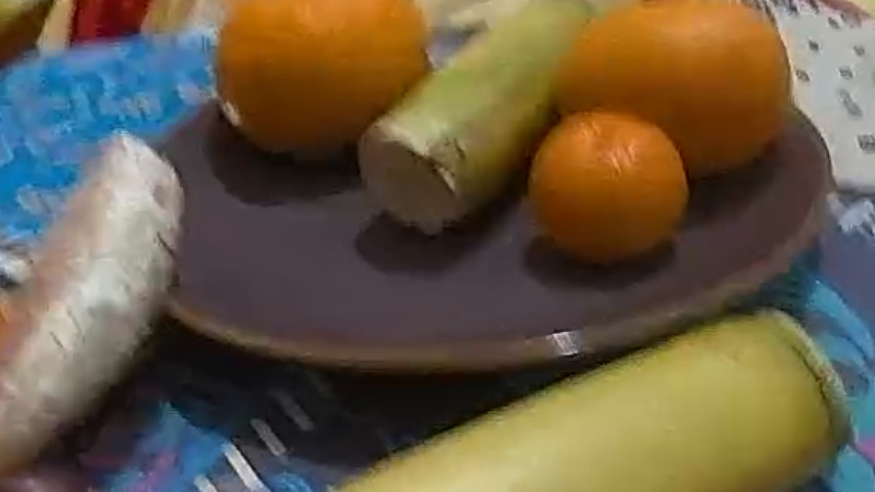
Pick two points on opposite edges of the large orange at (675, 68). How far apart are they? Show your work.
True size: about 5.8 cm
Edge pixels: (588, 27), (784, 120)
Size in the image = sqrt((784 - 588)^2 + (120 - 27)^2) = 217 px
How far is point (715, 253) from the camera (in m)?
0.222
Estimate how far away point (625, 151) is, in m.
0.213
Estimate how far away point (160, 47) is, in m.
0.365
